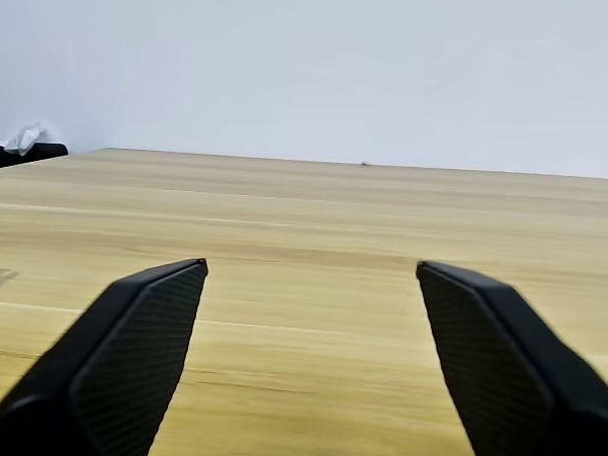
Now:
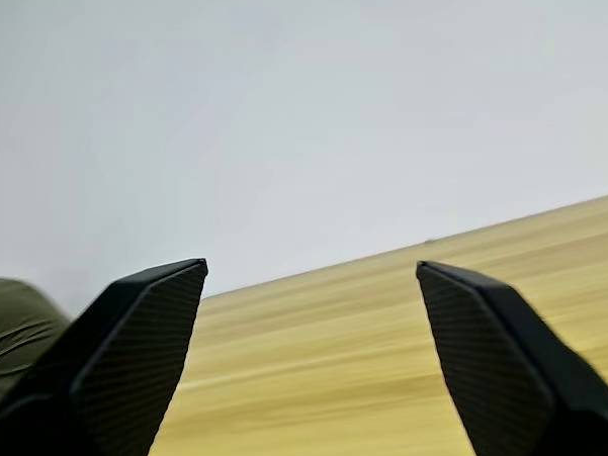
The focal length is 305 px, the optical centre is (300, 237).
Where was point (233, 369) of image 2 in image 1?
[124, 207]
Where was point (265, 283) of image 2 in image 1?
[194, 153]
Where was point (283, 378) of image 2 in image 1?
[178, 225]
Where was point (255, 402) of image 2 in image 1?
[137, 236]
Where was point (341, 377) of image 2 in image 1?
[239, 236]
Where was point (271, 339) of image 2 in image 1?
[179, 195]
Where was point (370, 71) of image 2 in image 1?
out of view
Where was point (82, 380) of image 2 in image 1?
on the gripper
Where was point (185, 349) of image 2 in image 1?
on the gripper
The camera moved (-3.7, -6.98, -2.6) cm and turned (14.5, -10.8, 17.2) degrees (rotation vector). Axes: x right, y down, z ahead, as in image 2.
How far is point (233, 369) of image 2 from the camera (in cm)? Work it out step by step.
Match in image 1: (124, 207)
Lens distortion: small
With the camera's turn undone = (124, 207) rotated by (-14.5, 10.8, -17.2) degrees = (200, 325)
Disparity in y = 325 − 369 = -44 px
Pixels from centre = 325 − 237 = 88 px
Depth = (focal length × move down − pixels from centre × move ahead) ÷ disparity = (305 × (-6.98) − 88 × (-2.6)) ÷ (-44) = (-2128.9 − (-228.8)) ÷ (-44) = -1900.1 ÷ (-44) = 43.2 cm
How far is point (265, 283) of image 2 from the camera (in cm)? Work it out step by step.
Match in image 1: (194, 153)
Lens distortion: small
With the camera's turn undone = (194, 153) rotated by (-14.5, 10.8, -17.2) degrees = (249, 257)
Disparity in y = 257 − 283 = -26 px
Pixels from centre = 257 − 237 = 20 px
Depth = (focal length × move down − pixels from centre × move ahead) ÷ disparity = (305 × (-6.98) − 20 × (-2.6)) ÷ (-26) = (-2128.9 − (-52)) ÷ (-26) = -2076.9 ÷ (-26) = 79.9 cm
